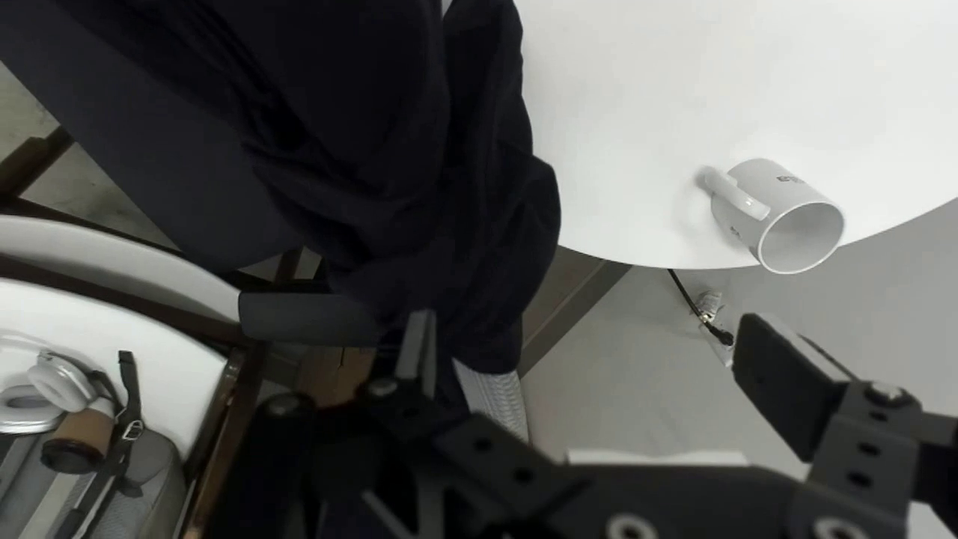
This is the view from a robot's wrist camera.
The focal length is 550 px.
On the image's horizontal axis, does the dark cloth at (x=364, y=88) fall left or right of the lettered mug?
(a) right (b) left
b
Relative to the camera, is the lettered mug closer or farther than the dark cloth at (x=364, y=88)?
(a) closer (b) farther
b
